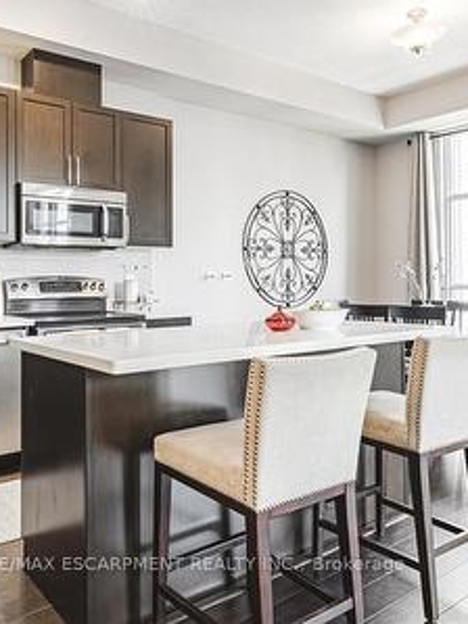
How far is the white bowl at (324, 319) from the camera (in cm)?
265.7
